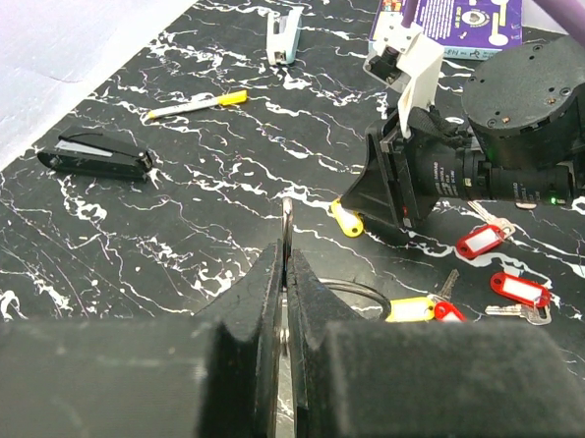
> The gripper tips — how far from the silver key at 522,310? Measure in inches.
about 11.5 inches
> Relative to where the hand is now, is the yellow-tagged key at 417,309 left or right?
right
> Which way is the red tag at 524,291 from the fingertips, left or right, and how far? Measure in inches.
8.5 inches to the right
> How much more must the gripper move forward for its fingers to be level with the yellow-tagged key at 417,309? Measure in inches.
about 2.8 inches
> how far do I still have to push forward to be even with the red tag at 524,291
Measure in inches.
about 3.2 inches
